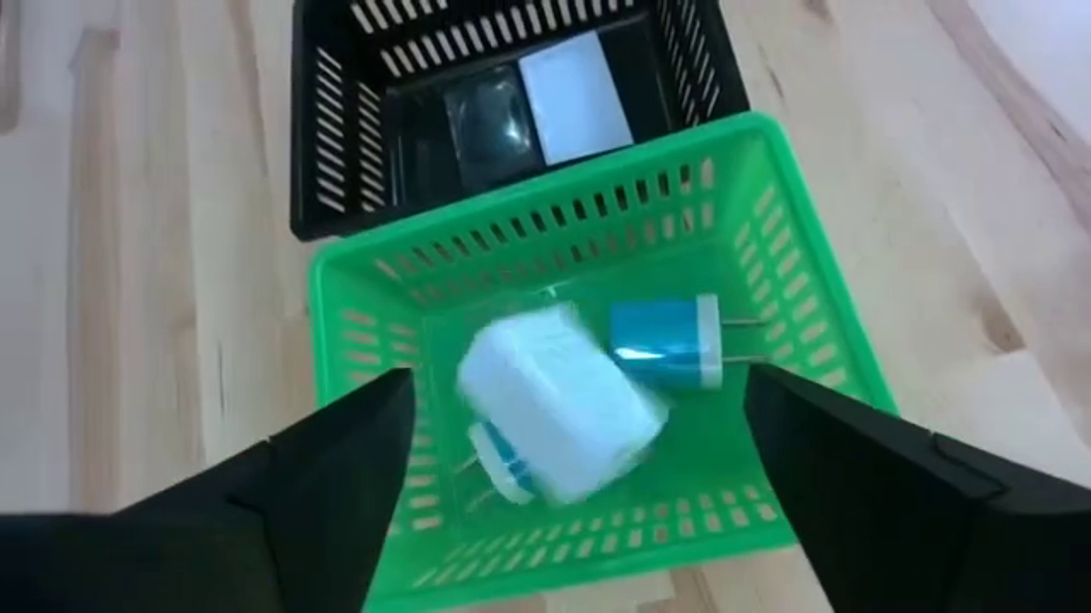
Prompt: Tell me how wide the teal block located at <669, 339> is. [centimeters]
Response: 3.4 centimeters

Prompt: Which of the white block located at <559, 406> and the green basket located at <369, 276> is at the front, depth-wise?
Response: the white block

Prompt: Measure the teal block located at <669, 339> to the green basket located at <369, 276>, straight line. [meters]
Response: 0.104 meters

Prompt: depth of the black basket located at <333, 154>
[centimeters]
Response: 21.7 centimeters

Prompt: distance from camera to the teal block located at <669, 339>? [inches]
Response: 6.8 inches

